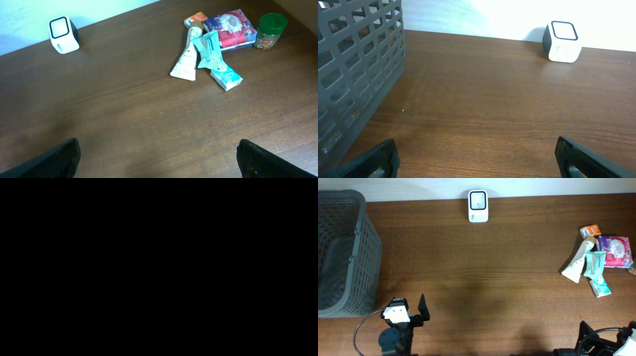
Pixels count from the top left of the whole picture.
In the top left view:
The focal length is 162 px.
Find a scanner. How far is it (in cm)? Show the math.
Pixel: (63, 36)
Edge pixels: (57, 17), (69, 52)
Size in the image = sqrt((69 - 57)^2 + (52 - 17)^2) = 37 px
Actual size: about 14.1 cm
Distance from the camera = focal length * actual size / size in the image = 162 * 14.1 / 37 = 61.7 cm
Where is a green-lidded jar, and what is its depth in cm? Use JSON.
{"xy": [268, 30], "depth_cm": 44.7}
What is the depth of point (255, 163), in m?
0.078
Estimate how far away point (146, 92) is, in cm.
50.4
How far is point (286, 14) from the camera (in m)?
0.565
